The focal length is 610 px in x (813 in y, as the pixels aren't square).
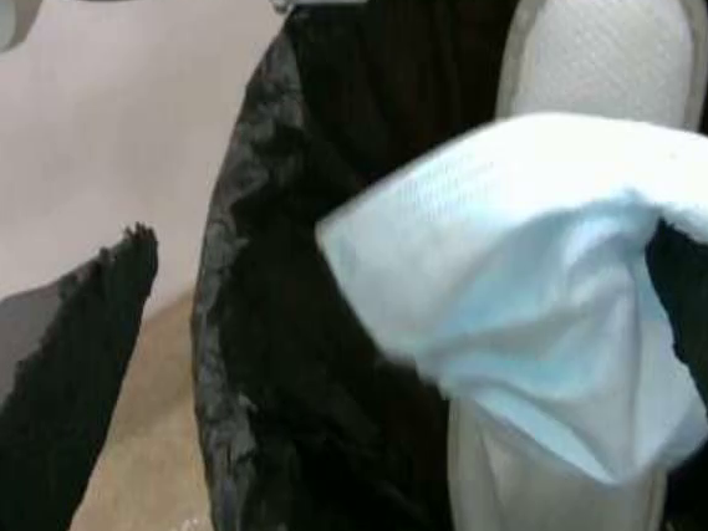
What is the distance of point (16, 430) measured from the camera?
0.262ft

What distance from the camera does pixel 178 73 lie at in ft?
2.428

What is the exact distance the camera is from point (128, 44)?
702 mm

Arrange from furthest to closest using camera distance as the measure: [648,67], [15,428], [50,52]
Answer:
[50,52], [648,67], [15,428]

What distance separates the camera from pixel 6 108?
69.0 cm

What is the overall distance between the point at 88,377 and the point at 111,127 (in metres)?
0.706

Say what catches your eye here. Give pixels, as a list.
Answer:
- bin [344, 463]

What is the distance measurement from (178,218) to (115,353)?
2.403ft

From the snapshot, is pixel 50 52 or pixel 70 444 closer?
pixel 70 444

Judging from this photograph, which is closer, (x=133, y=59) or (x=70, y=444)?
(x=70, y=444)

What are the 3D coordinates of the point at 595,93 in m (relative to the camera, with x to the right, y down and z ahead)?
(0.111, -0.059, 0.278)

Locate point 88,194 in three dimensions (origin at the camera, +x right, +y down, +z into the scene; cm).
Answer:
(-33.7, -6.8, 77.0)

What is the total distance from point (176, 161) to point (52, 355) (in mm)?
733

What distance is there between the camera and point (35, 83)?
2.253 ft

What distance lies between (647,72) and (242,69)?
1.881 feet

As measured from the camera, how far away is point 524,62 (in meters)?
0.298

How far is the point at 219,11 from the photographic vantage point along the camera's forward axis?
72.5cm

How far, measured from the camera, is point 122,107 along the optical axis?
0.735 metres
